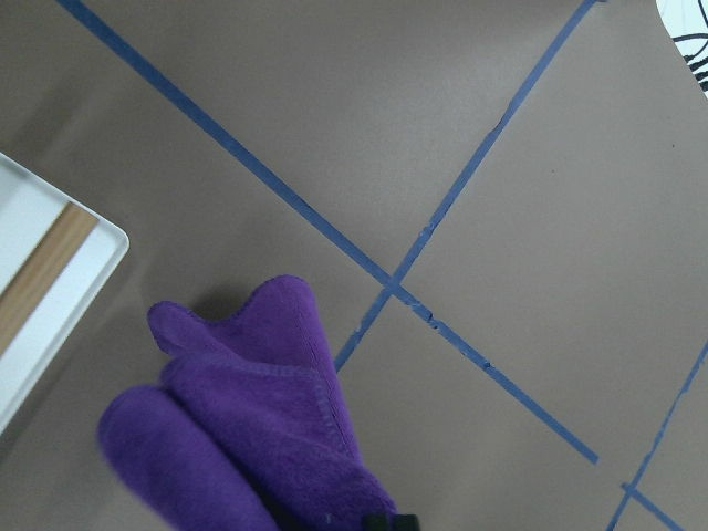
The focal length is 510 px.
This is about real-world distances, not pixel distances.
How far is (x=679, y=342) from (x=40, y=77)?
26.22 inches

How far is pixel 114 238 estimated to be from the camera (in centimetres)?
33.6

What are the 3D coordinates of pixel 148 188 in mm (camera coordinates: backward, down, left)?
(-343, -53, 137)

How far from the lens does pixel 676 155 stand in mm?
564

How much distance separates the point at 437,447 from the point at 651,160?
0.376 m

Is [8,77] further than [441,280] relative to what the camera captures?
No

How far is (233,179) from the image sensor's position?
36.6cm

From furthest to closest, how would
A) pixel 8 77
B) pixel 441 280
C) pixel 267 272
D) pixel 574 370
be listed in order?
pixel 574 370
pixel 441 280
pixel 267 272
pixel 8 77

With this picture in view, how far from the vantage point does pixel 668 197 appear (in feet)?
1.853

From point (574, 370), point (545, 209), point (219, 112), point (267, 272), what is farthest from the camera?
point (574, 370)

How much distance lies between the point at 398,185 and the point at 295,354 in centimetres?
18.0

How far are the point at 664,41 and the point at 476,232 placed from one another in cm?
31.2

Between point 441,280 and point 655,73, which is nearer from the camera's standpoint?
point 441,280

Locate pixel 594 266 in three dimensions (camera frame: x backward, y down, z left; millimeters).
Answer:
(-526, -3, -245)

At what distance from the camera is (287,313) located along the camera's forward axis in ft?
1.064

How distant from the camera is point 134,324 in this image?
347mm

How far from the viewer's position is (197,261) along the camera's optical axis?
360 mm

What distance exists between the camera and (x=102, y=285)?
0.337 meters

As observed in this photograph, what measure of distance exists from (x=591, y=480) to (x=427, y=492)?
0.692 ft

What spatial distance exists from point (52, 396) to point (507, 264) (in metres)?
0.377

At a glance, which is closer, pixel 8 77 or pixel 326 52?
pixel 8 77

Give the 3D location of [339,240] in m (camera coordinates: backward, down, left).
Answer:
(-0.404, -0.022, 0.012)

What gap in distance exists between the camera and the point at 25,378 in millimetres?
323
